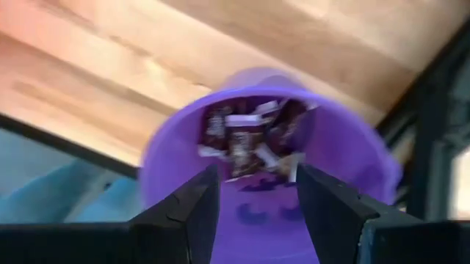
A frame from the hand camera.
Operator: Before grasping the purple basket located at (345, 153), should you move the gripper right?
Robot: yes
Operator: how far forward must the claw go to be level with the purple basket located at (345, 153)
Give it in mm. Reply in plain English.
Robot: The purple basket located at (345, 153) lies ahead of the gripper tips, along the gripper axis, by 66 mm.
